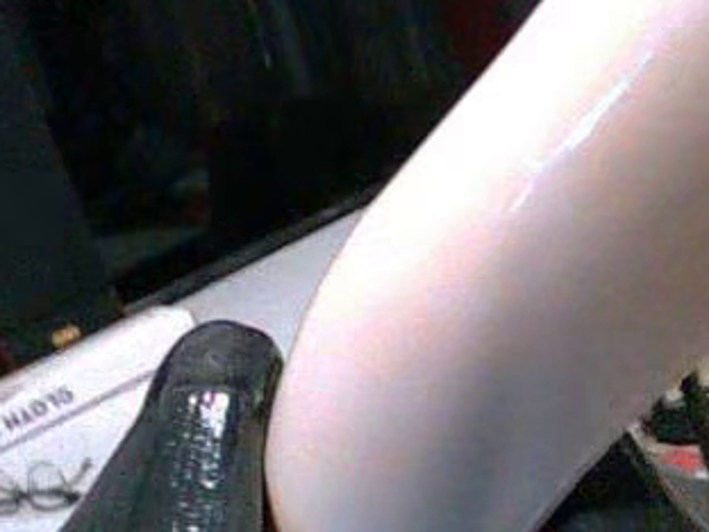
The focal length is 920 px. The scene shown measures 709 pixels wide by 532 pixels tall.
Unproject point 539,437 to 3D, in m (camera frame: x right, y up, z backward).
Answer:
(0.012, -0.011, -0.062)

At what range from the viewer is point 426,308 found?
0.062m

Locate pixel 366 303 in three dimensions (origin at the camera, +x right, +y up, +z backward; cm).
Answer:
(0.1, -0.3, -6.5)

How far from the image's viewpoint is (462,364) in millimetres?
61

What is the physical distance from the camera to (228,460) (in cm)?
6.6

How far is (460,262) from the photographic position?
0.061m

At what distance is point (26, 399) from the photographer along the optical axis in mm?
1056

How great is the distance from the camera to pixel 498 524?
0.205ft

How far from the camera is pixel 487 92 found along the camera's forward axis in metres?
0.066

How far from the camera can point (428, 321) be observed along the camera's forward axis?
62 millimetres

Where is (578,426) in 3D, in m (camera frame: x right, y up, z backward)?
(0.015, -0.011, -0.062)

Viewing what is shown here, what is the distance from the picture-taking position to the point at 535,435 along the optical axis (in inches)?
2.42

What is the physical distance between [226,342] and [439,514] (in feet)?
0.096
